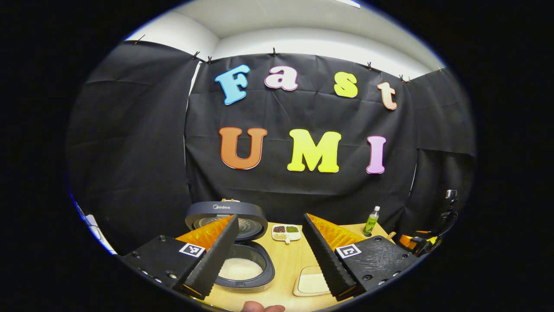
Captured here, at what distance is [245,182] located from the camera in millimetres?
846

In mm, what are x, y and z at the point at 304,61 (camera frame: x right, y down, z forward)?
(209, -788, 745)

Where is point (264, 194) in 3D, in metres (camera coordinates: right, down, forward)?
(-0.073, 0.259, 0.840)

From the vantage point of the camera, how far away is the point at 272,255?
44.9 centimetres

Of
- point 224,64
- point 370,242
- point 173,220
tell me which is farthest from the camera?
point 224,64

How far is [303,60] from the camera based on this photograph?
0.743m

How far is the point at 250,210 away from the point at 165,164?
75.3cm

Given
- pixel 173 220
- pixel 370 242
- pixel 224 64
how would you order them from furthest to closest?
pixel 224 64 > pixel 173 220 > pixel 370 242

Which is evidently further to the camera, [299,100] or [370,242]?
[299,100]

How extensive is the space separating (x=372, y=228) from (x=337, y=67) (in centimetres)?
120.9

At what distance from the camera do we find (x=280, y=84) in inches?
30.77

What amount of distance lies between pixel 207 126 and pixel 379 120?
116.9cm

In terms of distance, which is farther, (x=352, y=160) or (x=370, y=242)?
(x=352, y=160)

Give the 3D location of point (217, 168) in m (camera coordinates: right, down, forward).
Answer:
(-0.376, 0.073, 0.841)

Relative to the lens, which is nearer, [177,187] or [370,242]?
[370,242]

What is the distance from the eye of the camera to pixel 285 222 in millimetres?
834

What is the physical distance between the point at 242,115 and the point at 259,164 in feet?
1.208

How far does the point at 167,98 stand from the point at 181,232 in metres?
1.076

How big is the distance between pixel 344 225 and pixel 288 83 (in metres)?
1.082

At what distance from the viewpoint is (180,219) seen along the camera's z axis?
2.400 feet

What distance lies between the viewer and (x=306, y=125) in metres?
0.816

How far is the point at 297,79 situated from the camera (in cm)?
77.5

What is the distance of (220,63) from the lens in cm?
76.7
